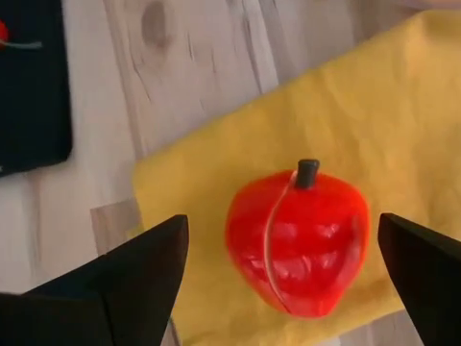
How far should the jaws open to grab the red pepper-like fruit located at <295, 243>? about 5.8 centimetres
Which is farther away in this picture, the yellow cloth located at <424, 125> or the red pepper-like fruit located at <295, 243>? the yellow cloth
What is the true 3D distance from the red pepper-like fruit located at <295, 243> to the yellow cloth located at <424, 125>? about 8.6 centimetres
